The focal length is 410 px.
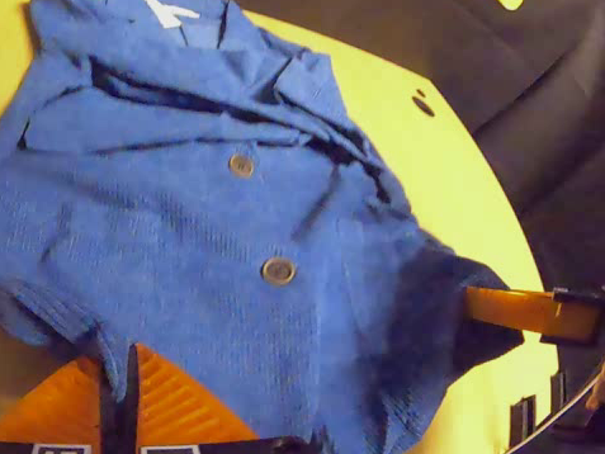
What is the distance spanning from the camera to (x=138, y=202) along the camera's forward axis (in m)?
0.221

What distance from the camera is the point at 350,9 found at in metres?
0.571

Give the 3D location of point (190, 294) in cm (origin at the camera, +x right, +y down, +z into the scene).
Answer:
(-5.9, 4.2, 21.1)

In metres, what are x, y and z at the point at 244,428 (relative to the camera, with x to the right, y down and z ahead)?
(-0.010, 0.060, 0.096)

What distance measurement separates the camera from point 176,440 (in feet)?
0.274

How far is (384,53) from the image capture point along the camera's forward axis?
642 millimetres

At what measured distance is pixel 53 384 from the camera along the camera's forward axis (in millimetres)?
96

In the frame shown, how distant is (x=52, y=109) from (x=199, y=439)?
253 millimetres

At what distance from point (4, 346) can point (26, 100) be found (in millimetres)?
192

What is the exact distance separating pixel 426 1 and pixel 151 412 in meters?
0.679

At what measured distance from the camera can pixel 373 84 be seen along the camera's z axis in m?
0.587

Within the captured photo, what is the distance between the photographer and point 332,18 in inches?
23.15

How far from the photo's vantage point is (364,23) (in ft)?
1.947

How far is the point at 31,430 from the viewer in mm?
72

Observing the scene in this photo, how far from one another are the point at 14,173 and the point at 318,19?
1.863 ft

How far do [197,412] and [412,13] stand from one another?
672 mm

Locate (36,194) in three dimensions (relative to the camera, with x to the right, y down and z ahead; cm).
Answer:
(-14.7, -2.1, 19.0)
